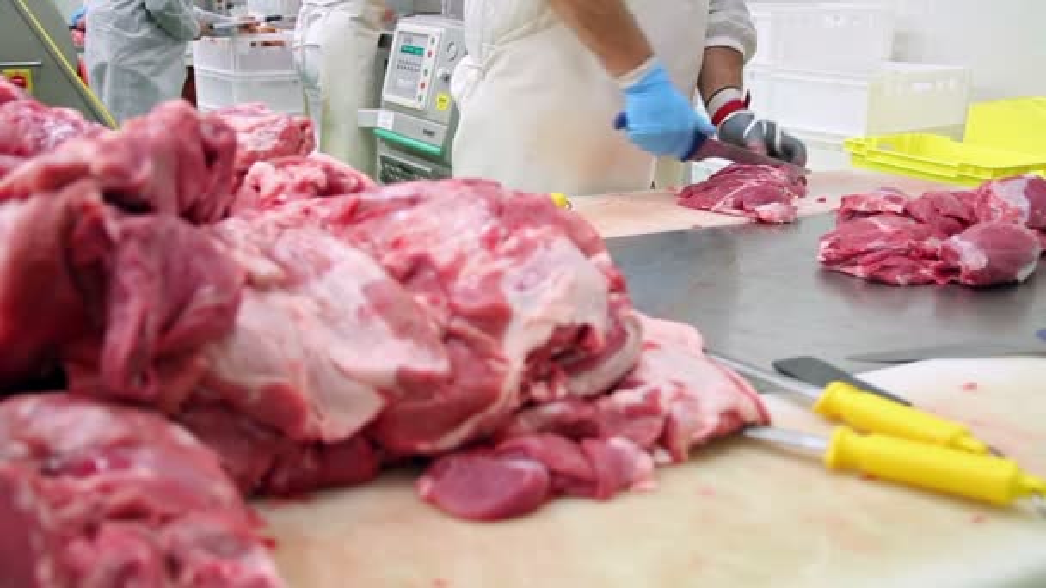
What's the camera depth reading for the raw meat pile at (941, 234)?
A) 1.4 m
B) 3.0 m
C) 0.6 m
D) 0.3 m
B

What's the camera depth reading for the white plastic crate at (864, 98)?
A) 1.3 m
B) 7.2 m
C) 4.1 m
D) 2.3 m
C

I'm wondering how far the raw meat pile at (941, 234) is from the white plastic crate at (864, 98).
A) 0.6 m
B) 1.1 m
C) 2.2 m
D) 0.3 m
B

